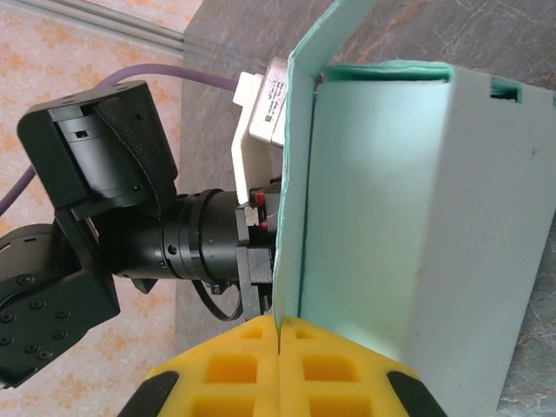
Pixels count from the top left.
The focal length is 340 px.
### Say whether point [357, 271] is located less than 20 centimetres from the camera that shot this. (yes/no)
yes

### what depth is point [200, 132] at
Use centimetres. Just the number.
55.7

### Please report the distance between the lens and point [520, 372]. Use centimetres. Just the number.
16.1

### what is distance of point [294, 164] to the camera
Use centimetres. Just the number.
9.0

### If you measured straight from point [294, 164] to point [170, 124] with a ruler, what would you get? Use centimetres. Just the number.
69.4

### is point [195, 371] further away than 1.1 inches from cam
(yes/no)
yes

